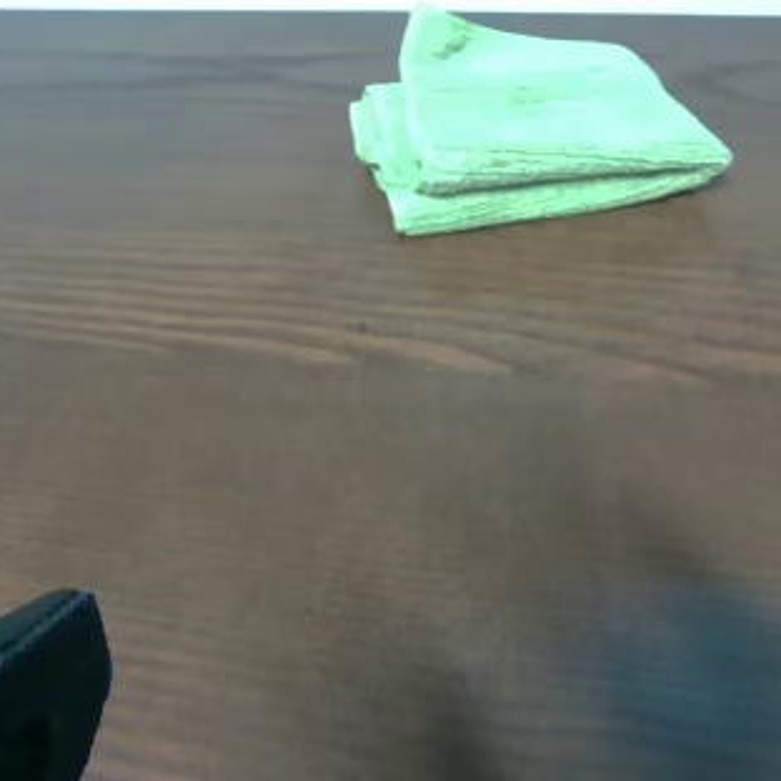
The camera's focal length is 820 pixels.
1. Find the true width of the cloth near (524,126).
15.3 cm.
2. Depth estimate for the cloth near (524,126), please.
37.8 cm.
